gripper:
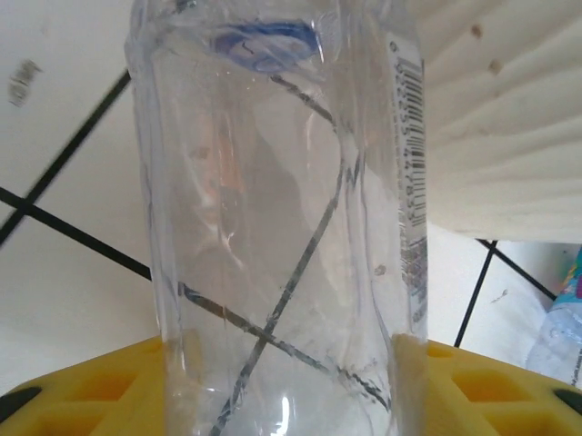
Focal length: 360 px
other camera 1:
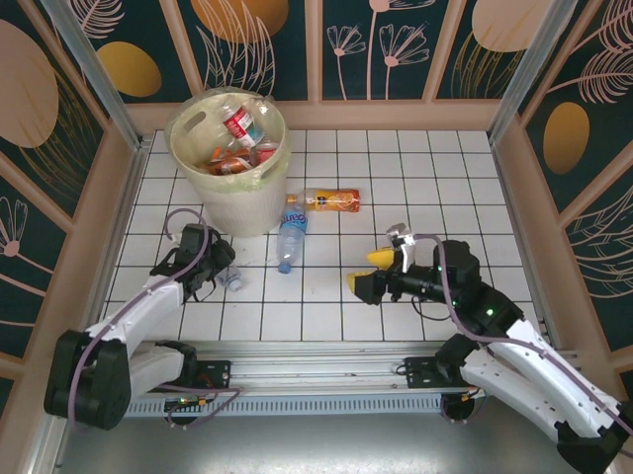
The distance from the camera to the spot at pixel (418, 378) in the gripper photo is 73 millimeters.
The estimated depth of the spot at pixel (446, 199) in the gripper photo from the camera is 157 millimeters.
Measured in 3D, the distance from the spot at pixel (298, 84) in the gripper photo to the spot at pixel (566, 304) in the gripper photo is 193 millimeters.
